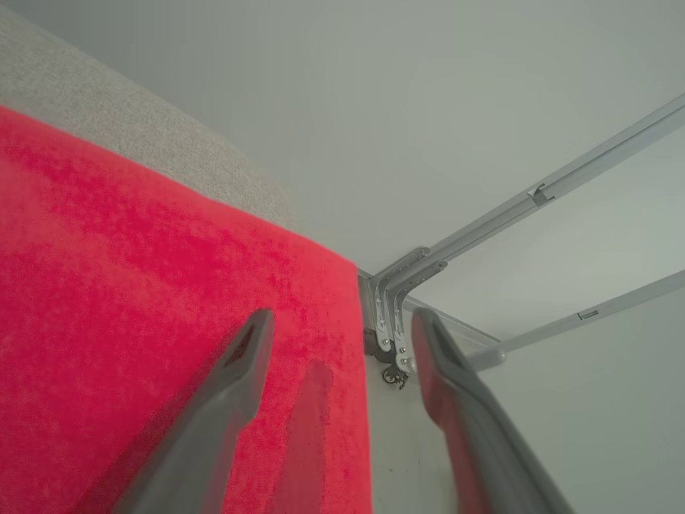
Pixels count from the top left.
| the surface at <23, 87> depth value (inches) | 7.2 |
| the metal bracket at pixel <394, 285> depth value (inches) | 31.8 |
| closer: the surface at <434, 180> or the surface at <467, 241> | surface at <434, 180> |
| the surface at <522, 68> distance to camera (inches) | 21.1 |
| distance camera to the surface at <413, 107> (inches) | 22.1 |
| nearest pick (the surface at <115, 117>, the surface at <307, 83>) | surface at <115, 117> |
